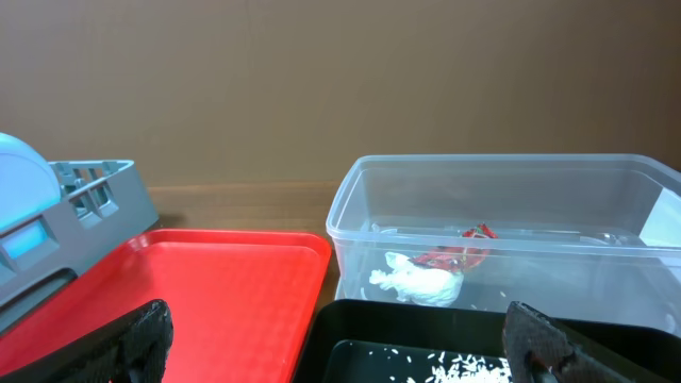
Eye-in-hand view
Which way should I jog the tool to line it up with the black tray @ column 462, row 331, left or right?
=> Right.
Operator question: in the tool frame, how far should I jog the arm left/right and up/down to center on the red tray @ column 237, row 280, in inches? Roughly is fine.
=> Left by 5 inches, down by 8 inches.
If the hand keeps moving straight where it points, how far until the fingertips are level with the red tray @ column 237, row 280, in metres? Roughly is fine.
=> Around 0.25 metres.
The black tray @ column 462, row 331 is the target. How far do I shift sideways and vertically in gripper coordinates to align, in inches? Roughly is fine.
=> Right by 4 inches, down by 6 inches.
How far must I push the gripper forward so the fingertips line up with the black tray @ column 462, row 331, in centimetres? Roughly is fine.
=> Around 14 centimetres.
